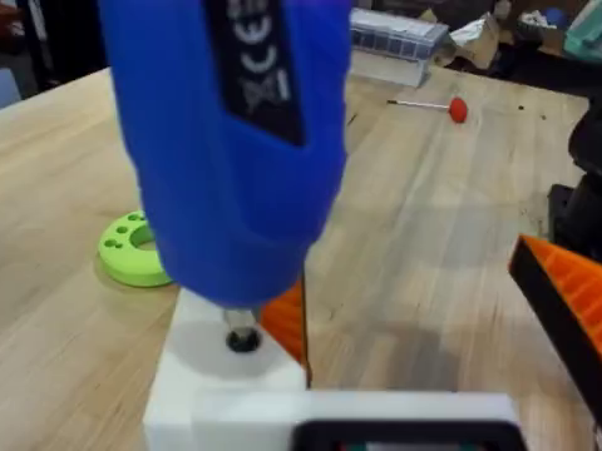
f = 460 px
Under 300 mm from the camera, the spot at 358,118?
No.
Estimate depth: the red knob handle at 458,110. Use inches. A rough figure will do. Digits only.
28
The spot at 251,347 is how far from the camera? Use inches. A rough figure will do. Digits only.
5
